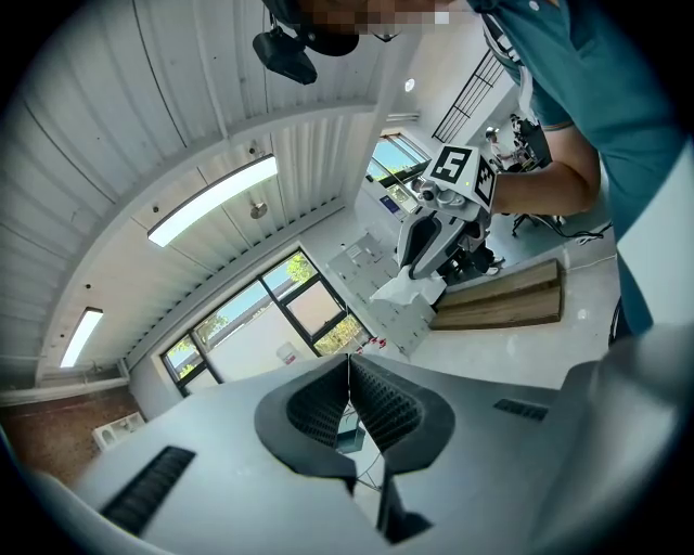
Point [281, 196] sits 2.29 meters from the camera.
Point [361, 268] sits 2.72 meters from the camera.
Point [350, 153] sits 2.35 meters from the camera.
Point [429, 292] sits 2.83 meters from the camera.
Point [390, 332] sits 2.53 meters from the camera.
